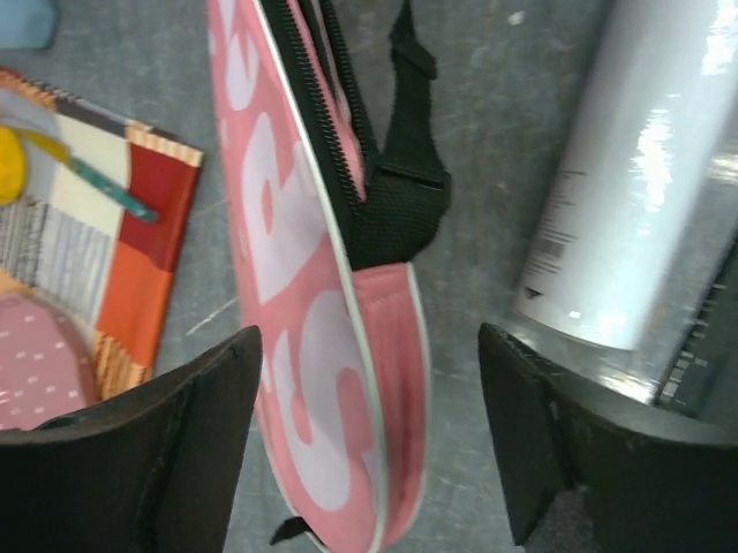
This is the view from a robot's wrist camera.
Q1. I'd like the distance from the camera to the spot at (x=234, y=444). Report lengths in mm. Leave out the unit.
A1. 120

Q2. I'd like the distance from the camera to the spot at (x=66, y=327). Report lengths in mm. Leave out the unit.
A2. 434

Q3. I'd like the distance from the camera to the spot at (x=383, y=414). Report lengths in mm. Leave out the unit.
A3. 129

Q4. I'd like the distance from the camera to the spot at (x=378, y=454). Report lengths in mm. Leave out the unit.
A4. 130

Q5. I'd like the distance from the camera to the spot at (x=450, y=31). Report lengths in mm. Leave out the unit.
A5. 284

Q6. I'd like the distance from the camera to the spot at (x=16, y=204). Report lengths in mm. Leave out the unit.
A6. 462

